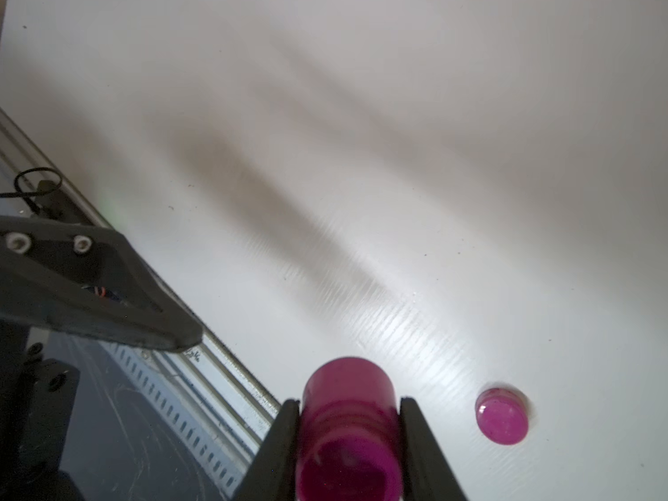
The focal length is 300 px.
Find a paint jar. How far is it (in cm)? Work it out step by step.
Pixel: (348, 457)
Endpoints: (298, 439), (399, 439)
Apparent size = 399 - 298 = 101 px
True size ≈ 2.7 cm
Distance from the camera = focal length · true size / apparent size = 300 · 2.7 / 101 = 8.0 cm
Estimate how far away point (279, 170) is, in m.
0.25
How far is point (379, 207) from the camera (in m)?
0.23
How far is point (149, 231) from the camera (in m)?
0.31
